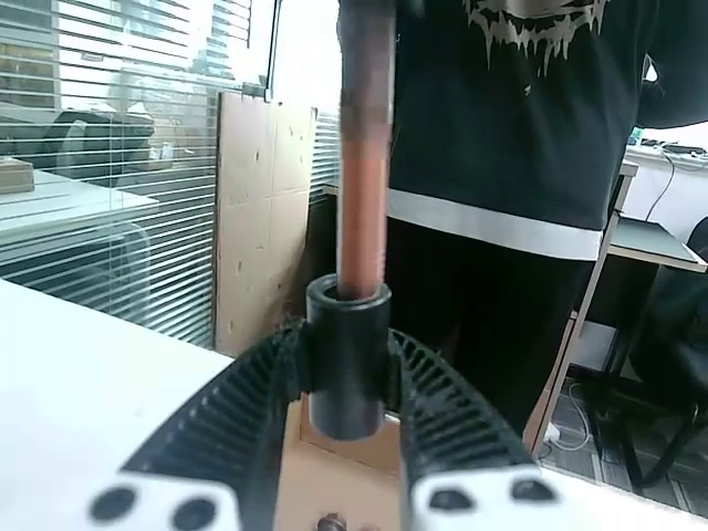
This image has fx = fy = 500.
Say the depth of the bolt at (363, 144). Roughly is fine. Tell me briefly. The bolt at (363, 144) sits 5 inches from the camera.
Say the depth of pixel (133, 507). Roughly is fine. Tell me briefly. Pixel (133, 507) sits 3 inches from the camera.
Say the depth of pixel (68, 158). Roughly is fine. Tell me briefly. Pixel (68, 158) sits 32 inches from the camera.
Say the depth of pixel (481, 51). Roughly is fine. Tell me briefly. Pixel (481, 51) sits 29 inches from the camera.
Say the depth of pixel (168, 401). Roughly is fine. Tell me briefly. Pixel (168, 401) sits 18 inches from the camera.
